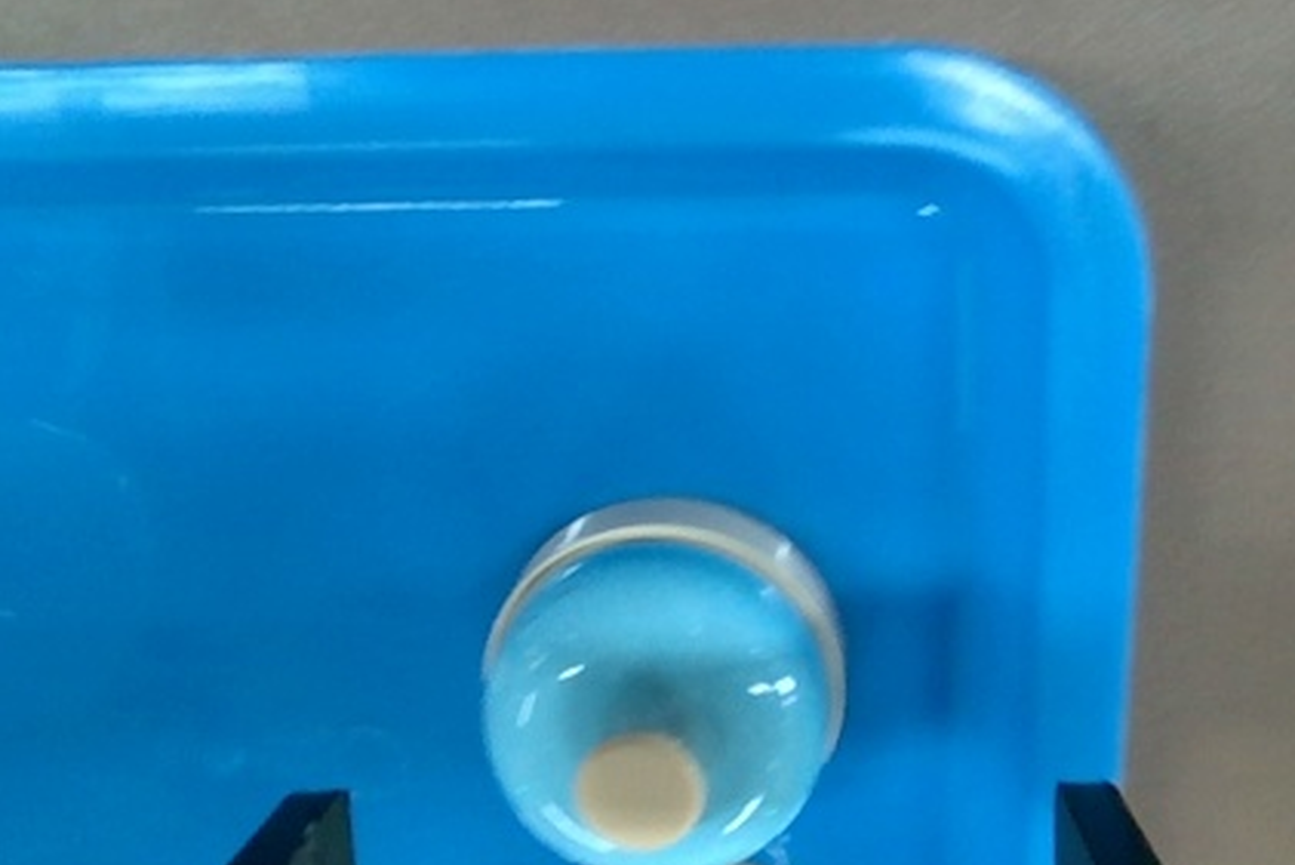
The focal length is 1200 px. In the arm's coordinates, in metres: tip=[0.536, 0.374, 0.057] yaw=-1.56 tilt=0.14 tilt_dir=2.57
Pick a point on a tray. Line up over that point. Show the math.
Tray: at (210, 377)
Going straight down, the gripper lands at: (722, 725)
Error right in the image ≈ -0.094 m
Error up in the image ≈ 0.048 m
Image right, in the arm's axes = (cos(yaw), sin(yaw)) = (cos(-1.56), sin(-1.56)) = (0.011, -1.000)
Image up, in the arm's axes = (-sin(yaw), cos(yaw)) = (1.000, 0.011)
Move = error right × image right + error up × image up = -0.094 × (0.011, -1.000) + 0.048 × (1.000, 0.011) = (0.047, 0.095) m
New position = tip + move = (0.536, 0.374) + (0.047, 0.095) = (0.583, 0.469) m
Distance to move = √(0.047² + 0.095²) = 0.106 m
Lined up before the move (within 0.02 m)? 0.106 ≥ 0.02, so no
